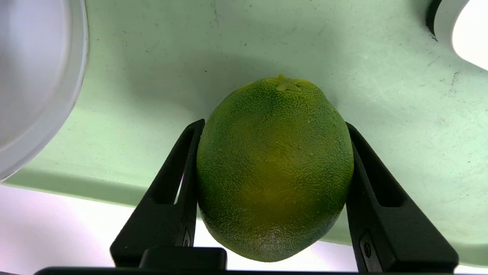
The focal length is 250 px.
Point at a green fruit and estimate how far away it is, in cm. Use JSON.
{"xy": [275, 159], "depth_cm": 8.2}
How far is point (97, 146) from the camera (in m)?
0.15
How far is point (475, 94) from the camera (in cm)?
11.4
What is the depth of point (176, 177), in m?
0.10
